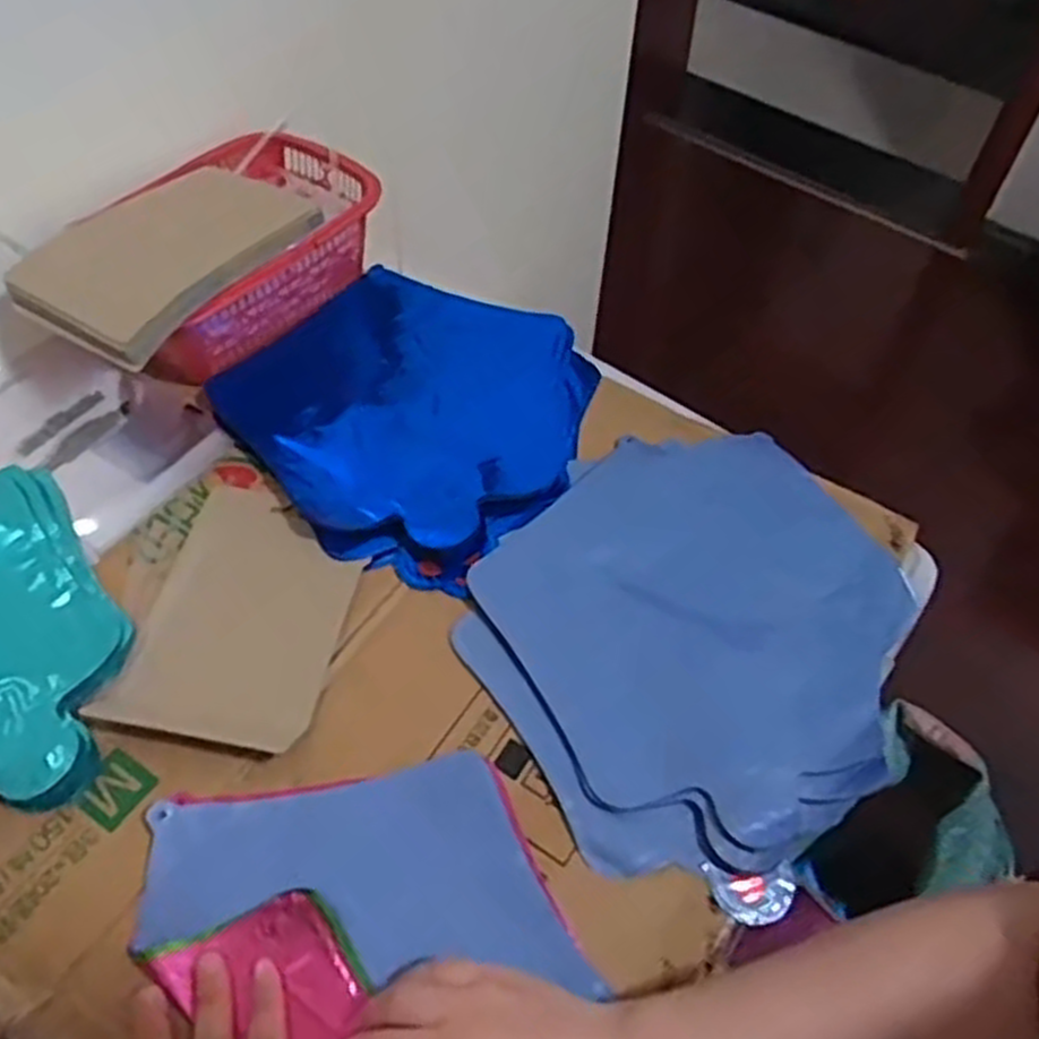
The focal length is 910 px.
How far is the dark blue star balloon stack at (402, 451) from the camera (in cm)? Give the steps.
Opposite edges: (312, 529), (563, 318)
Real size ≈ 22.2 cm
Size in pixels = √((563 − 312)² + (529 − 318)²) = 328 px
Distance = focal length × real size ÷ size in pixels = 910 × 22.2 ÷ 328 = 61.6 cm
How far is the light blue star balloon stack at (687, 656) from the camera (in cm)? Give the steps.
Opposite edges: (453, 633), (910, 630)
Real size ≈ 26.8 cm
Size in pixels = √((910 − 453)² + (633 − 630)²) = 457 px
Distance = focal length × real size ÷ size in pixels = 910 × 26.8 ÷ 457 = 53.4 cm
